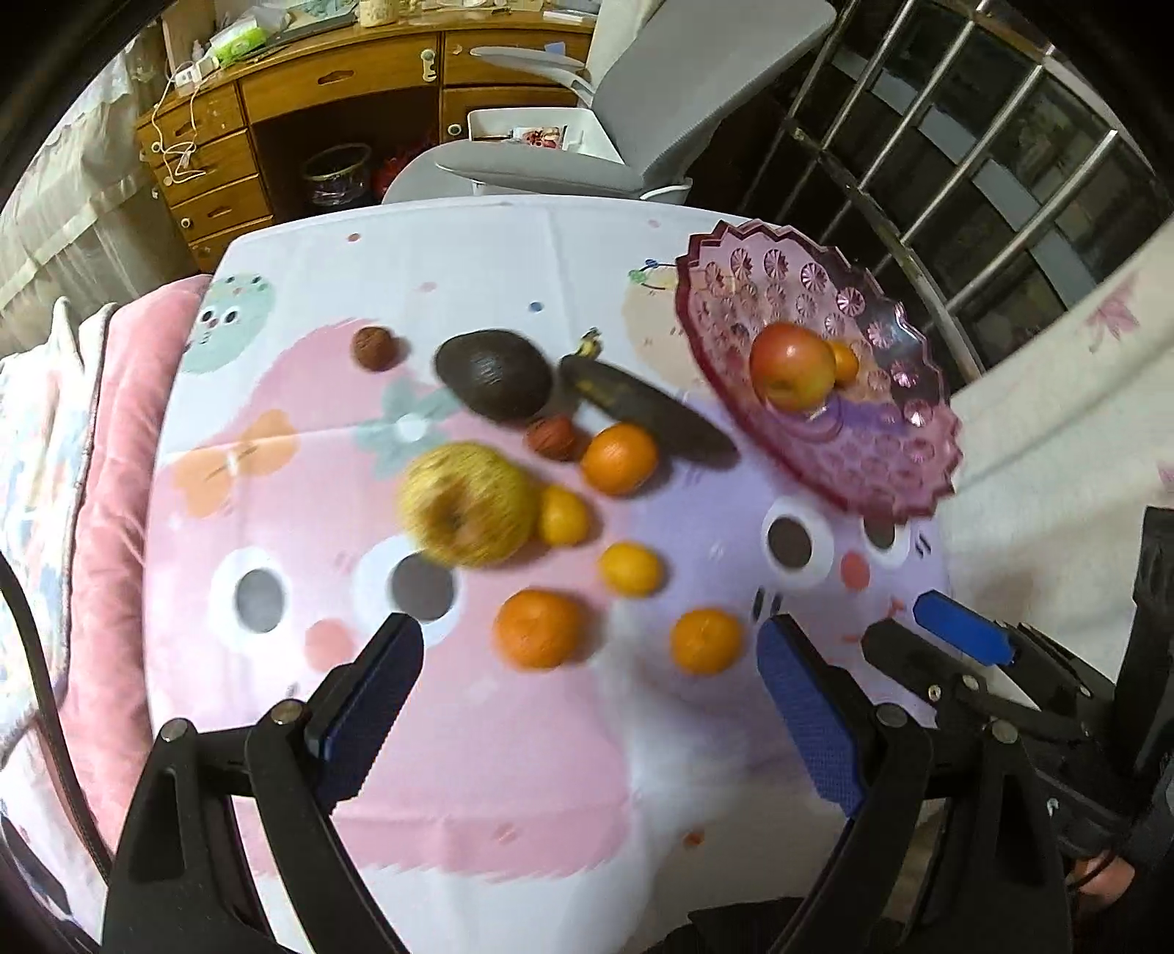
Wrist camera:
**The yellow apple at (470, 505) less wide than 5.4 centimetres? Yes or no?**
No

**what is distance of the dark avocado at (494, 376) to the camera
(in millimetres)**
Roughly 251 millimetres

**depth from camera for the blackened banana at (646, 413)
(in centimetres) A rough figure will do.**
Roughly 26 centimetres

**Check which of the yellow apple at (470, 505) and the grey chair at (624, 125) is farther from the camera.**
The grey chair

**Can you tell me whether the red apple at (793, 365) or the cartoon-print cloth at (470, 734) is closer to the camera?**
The cartoon-print cloth

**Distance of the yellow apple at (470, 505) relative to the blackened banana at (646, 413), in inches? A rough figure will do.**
Roughly 5 inches

